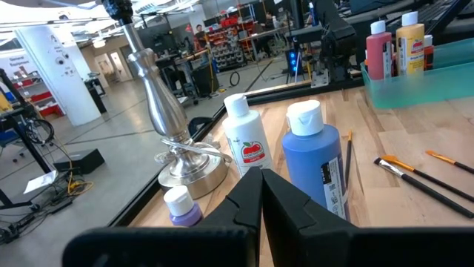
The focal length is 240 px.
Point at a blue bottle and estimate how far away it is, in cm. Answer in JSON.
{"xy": [312, 143], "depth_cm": 21.0}
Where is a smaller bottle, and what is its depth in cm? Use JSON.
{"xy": [185, 211], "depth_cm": 30.7}
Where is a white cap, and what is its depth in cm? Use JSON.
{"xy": [304, 114], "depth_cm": 20.8}
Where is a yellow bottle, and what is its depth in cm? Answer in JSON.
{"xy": [410, 33], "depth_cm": 49.7}
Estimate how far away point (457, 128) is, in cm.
37.1
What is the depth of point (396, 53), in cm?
54.8
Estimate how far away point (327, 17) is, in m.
0.624
